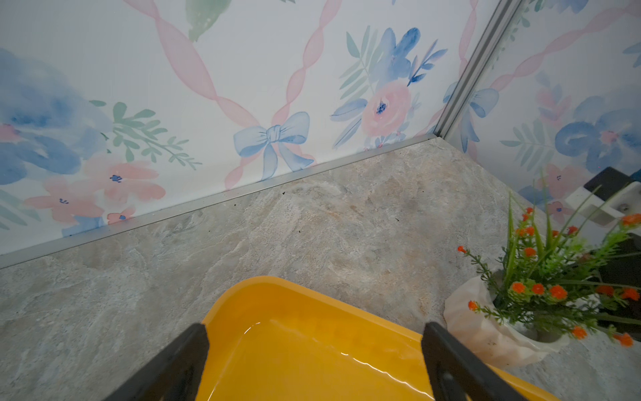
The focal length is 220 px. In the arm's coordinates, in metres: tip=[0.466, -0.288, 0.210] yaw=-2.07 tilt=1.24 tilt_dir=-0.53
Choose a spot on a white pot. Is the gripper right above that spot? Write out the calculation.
White pot: pixel (501, 347)
Going straight down, the gripper lands at: (299, 392)
Offset right in the image ~ 0.200 m
Offset up in the image ~ 0.030 m
Image right, in the arm's axes = (cos(yaw), sin(yaw)) = (cos(-2.07), sin(-2.07)) = (-0.479, -0.878)
Image up, in the arm's axes = (-sin(yaw), cos(yaw)) = (0.878, -0.479)
Move = offset right * image right + offset up * image up = 0.200 * (-0.479, -0.878) + 0.030 * (0.878, -0.479) = (-0.069, -0.190) m
Target = tip + move = (0.466, -0.288) + (-0.069, -0.190) = (0.397, -0.478) m
Length of the move = sqrt((-0.069)**2 + (-0.190)**2) = 0.202 m
Lined up (within 0.02 m)? 0.202 >= 0.02, so no
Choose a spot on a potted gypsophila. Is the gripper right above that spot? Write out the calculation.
Potted gypsophila: pixel (515, 313)
Going straight down, the gripper lands at: (299, 392)
Offset right in the image ~ 0.198 m
Offset up in the image ~ 0.046 m
Image right, in the arm's axes = (cos(yaw), sin(yaw)) = (cos(-2.07), sin(-2.07)) = (-0.479, -0.878)
Image up, in the arm's axes = (-sin(yaw), cos(yaw)) = (0.878, -0.479)
Move = offset right * image right + offset up * image up = 0.198 * (-0.479, -0.878) + 0.046 * (0.878, -0.479) = (-0.054, -0.196) m
Target = tip + move = (0.466, -0.288) + (-0.054, -0.196) = (0.412, -0.484) m
Length of the move = sqrt((-0.054)**2 + (-0.196)**2) = 0.203 m
Lined up (within 0.02 m)? 0.203 >= 0.02, so no
